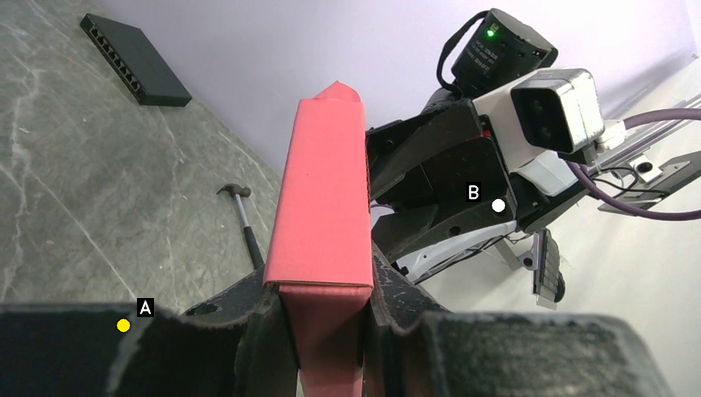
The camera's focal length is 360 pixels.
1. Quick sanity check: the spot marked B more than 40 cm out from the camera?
nope
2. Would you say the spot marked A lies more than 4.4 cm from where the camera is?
nope
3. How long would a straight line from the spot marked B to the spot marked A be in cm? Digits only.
23.9
